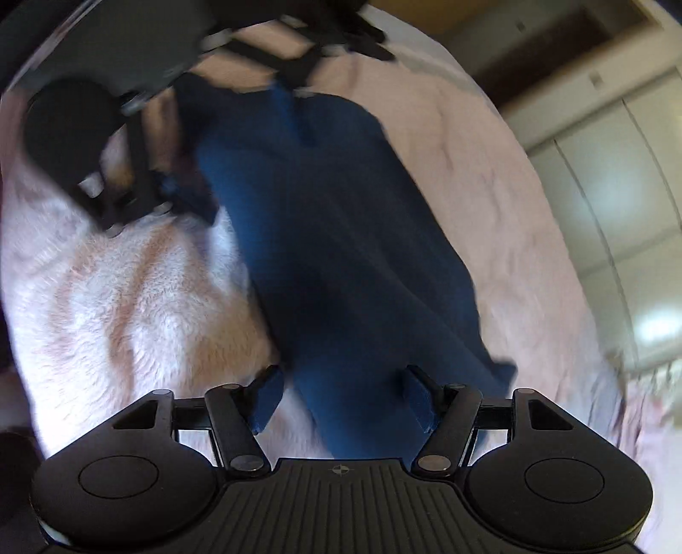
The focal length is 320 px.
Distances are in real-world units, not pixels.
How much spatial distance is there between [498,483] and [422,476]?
1.6 centimetres

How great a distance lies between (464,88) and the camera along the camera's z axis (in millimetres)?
694

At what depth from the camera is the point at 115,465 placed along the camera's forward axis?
47mm

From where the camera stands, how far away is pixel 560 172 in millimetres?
1453

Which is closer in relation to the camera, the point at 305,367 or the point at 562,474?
the point at 562,474

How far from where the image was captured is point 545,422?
2.67 inches

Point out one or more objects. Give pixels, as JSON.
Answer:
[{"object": "navy garment", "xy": [341, 239]}]

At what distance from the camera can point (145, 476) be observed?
1.82 inches

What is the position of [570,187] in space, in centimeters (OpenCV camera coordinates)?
(138.4, -64.2, 144.7)

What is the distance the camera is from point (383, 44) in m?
0.46

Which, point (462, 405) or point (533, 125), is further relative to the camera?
point (533, 125)

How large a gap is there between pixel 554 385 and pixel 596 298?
167.0cm

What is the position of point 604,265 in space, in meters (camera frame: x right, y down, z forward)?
(1.642, -0.188, 1.454)

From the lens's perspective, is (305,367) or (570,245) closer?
(305,367)

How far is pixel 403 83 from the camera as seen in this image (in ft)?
1.39

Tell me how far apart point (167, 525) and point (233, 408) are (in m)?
0.04

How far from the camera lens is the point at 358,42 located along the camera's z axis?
399 millimetres

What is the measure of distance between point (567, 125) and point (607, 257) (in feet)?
2.72
